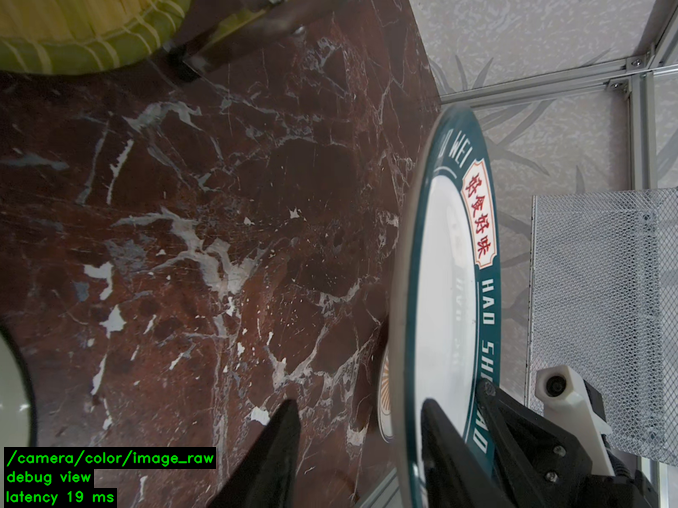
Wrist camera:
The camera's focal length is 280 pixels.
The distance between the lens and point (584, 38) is 0.48 metres.
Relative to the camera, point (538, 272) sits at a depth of 0.52 metres.
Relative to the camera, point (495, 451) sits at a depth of 0.18 metres.
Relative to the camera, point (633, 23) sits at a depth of 0.44 metres.
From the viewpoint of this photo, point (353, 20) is 0.32 metres away.
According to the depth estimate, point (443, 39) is 0.54 metres from the camera.
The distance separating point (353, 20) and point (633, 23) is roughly 0.51 metres.
